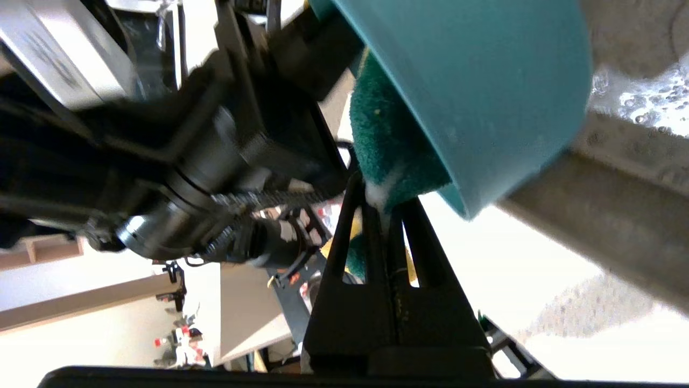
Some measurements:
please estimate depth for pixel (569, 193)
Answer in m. That's 0.398 metres.
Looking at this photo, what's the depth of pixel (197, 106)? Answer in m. Pixel (197, 106) sits about 0.178 metres away.
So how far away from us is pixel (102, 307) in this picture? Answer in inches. 118.6 inches.
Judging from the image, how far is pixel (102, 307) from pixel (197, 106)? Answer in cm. ~364.0 centimetres
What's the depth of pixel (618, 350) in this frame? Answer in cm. It's 22.6 centimetres away.
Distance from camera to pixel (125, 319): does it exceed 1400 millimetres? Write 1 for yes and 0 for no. 1
